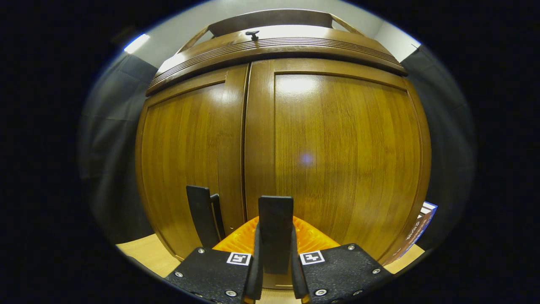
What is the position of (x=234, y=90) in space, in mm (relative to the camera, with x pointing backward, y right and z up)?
(-159, -49, 98)

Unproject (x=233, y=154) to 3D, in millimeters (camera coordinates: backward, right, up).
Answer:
(-155, -45, 1)

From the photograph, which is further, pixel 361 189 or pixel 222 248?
pixel 361 189

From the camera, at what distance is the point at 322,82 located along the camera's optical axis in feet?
0.445

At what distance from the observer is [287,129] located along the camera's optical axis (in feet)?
0.469

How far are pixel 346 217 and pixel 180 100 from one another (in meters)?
0.316

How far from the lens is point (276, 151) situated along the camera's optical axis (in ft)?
0.474

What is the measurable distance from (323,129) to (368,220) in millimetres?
143

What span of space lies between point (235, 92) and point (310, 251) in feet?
0.677

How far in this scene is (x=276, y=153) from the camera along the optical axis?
145mm

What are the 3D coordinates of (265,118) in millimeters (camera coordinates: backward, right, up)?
(-147, -6, 46)

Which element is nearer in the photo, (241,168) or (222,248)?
(222,248)

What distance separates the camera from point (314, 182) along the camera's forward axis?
0.447ft

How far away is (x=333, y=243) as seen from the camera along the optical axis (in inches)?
2.74

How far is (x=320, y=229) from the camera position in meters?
0.132

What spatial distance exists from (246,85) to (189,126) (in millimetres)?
106

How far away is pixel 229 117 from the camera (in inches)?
6.23

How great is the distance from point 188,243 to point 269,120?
0.982 feet

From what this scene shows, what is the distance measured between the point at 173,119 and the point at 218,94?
97 mm

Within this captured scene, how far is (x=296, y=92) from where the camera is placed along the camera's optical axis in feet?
0.466
